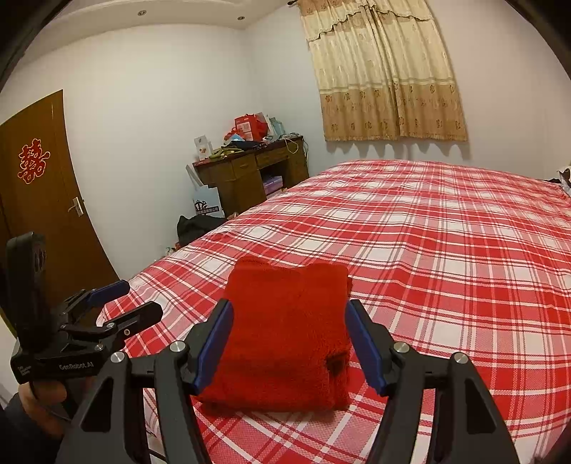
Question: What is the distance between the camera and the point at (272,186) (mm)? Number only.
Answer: 2230

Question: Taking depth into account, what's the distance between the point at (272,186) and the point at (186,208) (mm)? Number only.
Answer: 921

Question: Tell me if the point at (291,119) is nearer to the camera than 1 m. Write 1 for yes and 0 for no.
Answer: 0

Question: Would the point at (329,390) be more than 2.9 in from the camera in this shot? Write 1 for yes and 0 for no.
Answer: 1

